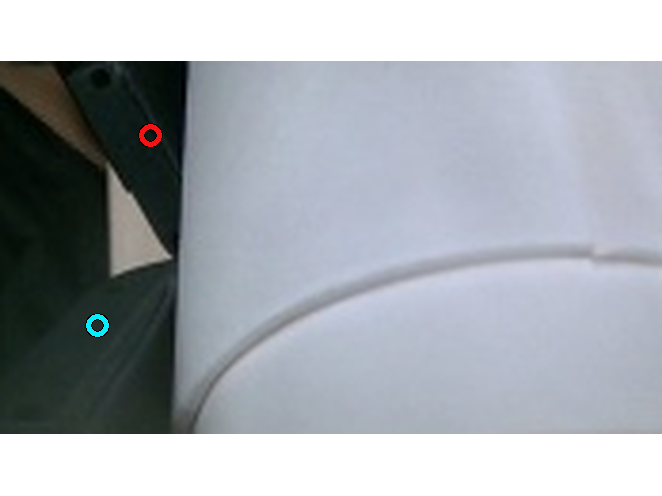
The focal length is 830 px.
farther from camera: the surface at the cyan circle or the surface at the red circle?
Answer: The surface at the red circle
